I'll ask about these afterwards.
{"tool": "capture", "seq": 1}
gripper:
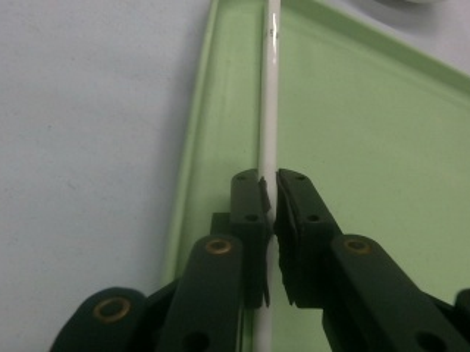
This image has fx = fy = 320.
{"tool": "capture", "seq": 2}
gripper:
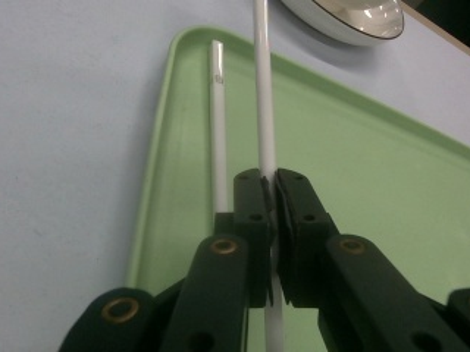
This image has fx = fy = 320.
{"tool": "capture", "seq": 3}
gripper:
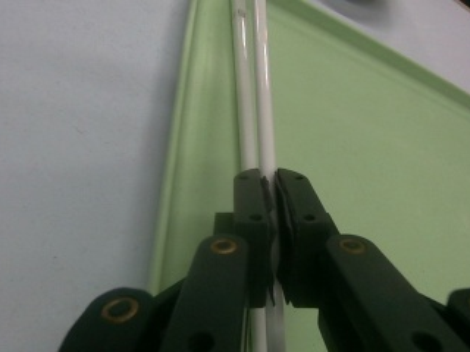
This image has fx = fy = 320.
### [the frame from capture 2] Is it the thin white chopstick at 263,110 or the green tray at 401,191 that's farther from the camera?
the green tray

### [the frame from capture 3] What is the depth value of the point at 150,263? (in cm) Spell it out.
eleven centimetres

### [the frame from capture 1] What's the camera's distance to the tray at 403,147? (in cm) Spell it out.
seventeen centimetres

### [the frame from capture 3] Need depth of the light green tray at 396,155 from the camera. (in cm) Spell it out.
twenty-one centimetres

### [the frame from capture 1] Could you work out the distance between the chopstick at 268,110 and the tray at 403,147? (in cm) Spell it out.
nine centimetres

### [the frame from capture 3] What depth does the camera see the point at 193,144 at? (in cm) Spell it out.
thirteen centimetres

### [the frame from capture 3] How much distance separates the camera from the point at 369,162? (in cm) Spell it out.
nineteen centimetres

